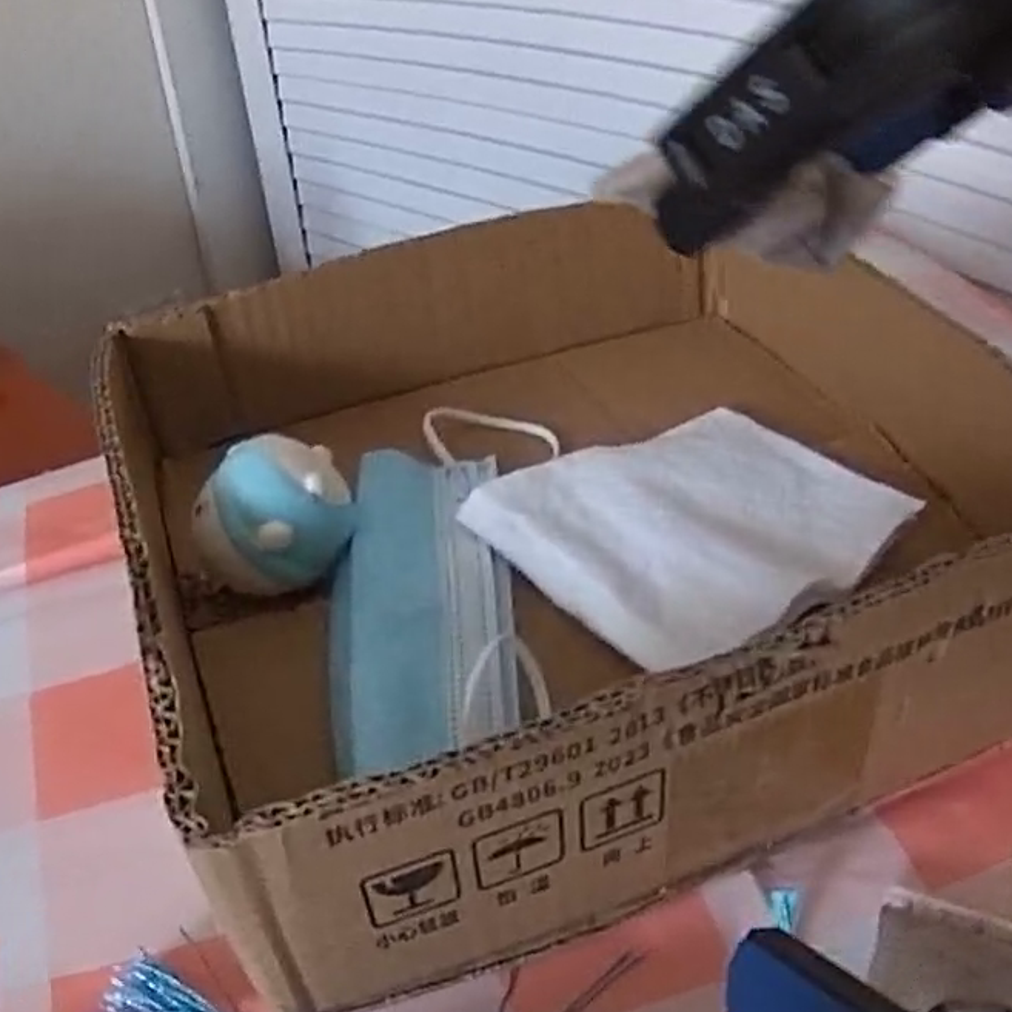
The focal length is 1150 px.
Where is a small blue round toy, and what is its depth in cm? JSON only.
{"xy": [273, 524], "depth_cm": 32.6}
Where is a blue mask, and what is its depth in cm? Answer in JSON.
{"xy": [418, 599], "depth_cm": 32.1}
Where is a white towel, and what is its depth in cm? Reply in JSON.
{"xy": [683, 544], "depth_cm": 32.4}
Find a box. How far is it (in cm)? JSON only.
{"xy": [358, 892], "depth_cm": 23.3}
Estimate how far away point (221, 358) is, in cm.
41.4
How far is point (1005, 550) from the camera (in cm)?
22.8
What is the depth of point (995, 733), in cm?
27.8
